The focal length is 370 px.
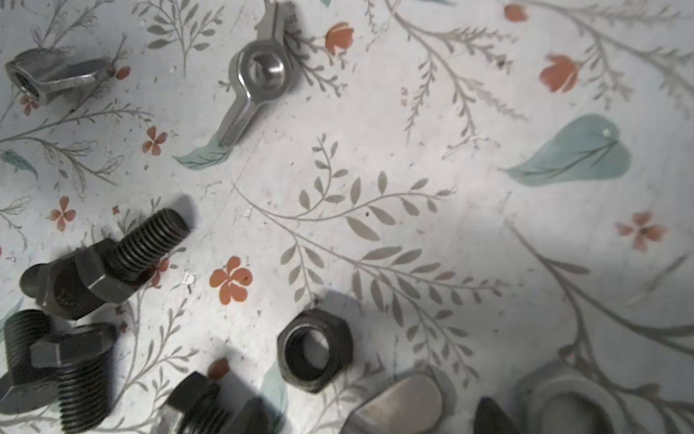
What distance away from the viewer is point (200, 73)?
0.160 meters

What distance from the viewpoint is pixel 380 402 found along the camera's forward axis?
11.4cm

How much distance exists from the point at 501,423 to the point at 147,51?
189 mm

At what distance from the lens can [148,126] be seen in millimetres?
165

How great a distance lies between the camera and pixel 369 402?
0.114 metres

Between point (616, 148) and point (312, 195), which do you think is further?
point (312, 195)

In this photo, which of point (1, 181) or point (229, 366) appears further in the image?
point (1, 181)

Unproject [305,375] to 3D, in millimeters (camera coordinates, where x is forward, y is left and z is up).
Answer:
(118, 12, -45)

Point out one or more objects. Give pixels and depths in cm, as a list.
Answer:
- black nut (315, 349): 12.6 cm
- silver wing nut (390, 428): 10.9 cm

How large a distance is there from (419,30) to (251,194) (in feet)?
0.271

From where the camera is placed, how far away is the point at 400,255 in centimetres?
12.2

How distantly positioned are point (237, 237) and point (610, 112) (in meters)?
0.130

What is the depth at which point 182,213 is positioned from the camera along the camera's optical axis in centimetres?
15.3

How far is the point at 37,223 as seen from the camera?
18.0 centimetres

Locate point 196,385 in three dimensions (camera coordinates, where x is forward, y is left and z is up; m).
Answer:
(0.125, 0.047, -0.050)

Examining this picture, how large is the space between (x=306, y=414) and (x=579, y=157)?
115 mm

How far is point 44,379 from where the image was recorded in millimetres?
146

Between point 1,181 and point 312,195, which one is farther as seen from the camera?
point 1,181
